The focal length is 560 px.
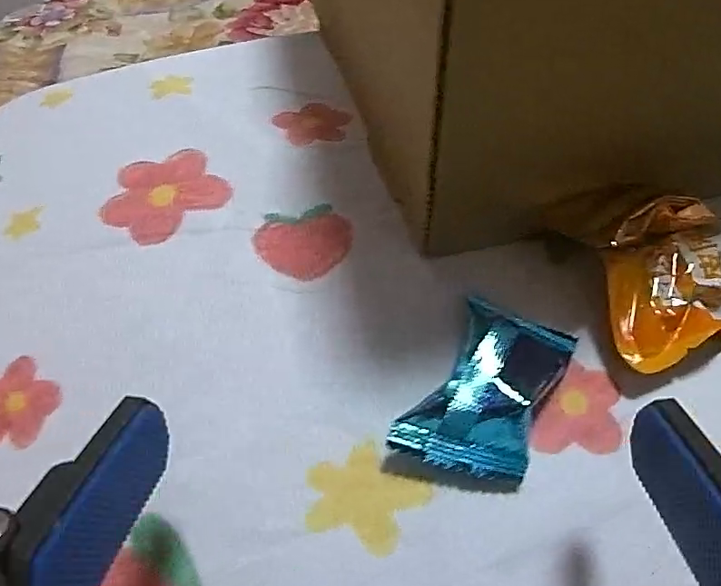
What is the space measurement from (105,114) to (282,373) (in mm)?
179

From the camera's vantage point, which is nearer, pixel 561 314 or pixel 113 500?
pixel 113 500

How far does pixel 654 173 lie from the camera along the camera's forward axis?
180 millimetres

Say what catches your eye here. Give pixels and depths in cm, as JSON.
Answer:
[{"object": "floral cloth", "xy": [190, 332], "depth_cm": 17.1}]

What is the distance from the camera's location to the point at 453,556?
127 mm

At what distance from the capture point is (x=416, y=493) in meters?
0.138

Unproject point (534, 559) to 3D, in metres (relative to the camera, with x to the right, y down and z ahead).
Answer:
(0.042, 0.068, 0.125)

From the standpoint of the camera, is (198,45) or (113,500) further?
(198,45)

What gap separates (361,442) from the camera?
148 millimetres

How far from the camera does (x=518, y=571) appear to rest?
0.124 m

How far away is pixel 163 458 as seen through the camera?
0.111m

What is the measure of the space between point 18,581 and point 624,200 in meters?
0.191

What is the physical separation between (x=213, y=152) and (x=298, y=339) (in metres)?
0.105

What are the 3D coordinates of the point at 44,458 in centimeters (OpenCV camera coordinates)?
(-9.4, 5.1, 14.2)

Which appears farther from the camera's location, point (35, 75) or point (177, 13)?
point (177, 13)

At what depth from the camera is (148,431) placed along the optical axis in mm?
104

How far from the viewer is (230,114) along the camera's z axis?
246mm

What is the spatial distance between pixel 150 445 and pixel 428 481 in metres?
0.072
